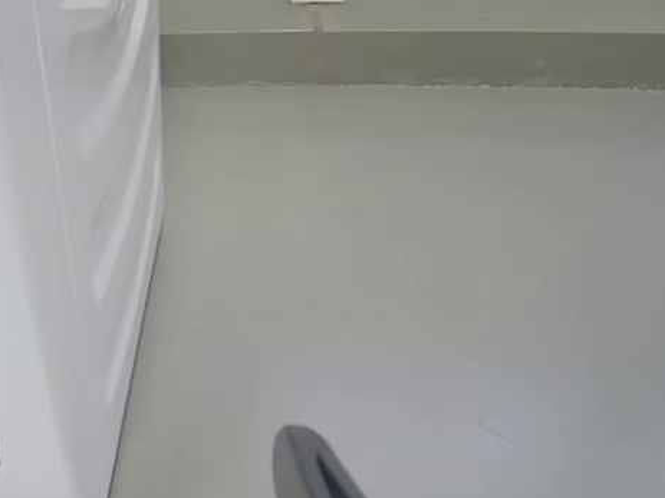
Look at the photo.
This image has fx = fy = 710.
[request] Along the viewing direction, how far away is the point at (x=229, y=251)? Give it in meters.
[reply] 0.755 meters.
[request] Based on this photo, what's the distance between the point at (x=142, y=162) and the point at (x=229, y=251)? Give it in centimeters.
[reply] 17.1 centimeters.
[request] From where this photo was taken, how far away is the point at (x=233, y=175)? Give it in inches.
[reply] 34.6 inches.
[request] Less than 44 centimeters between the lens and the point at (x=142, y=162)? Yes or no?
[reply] No.
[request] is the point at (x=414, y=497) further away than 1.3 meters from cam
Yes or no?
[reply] No.
